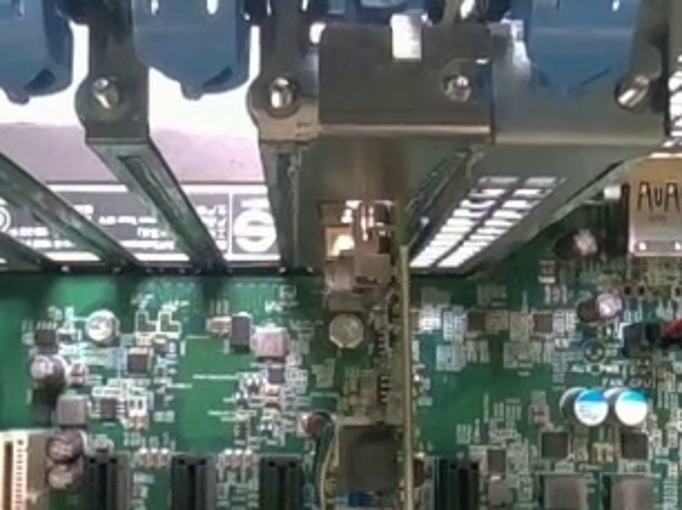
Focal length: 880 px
Give a pixel on the motherboard, and its distance along the optical axis in inches.
=> [195, 352], 8.2 inches
Tell me the distance between the camera and the spot at [219, 410]. Give it in inches. Leave out the unit.
=> 8.1
Let me know the depth of the spot at [357, 72]. Give it in inches. Leave out the unit.
=> 4.1
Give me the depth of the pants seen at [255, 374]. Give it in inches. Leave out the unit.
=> not in view
